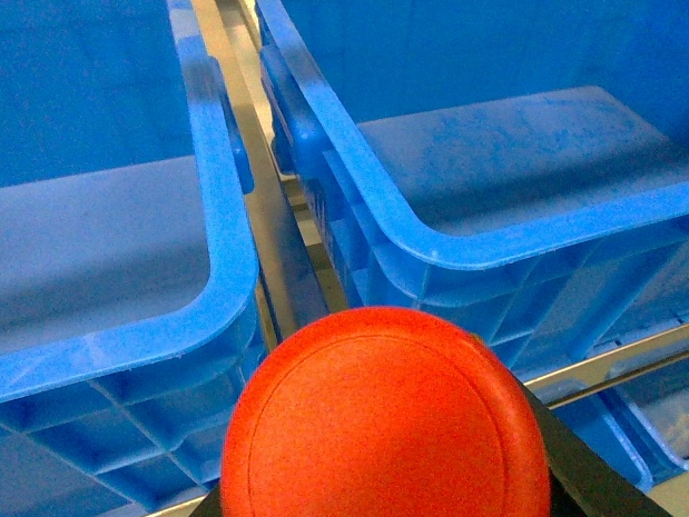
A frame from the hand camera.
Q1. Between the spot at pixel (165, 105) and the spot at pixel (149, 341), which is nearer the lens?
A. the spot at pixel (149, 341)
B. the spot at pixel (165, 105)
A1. A.

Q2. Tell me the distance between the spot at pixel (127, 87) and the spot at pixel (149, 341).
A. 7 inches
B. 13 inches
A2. B.

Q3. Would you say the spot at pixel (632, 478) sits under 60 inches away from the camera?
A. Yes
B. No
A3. A.

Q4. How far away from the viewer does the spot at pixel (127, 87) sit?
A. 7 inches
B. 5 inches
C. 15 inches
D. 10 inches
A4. C.

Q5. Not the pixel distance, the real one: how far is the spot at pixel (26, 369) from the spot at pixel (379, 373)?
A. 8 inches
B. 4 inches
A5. B.

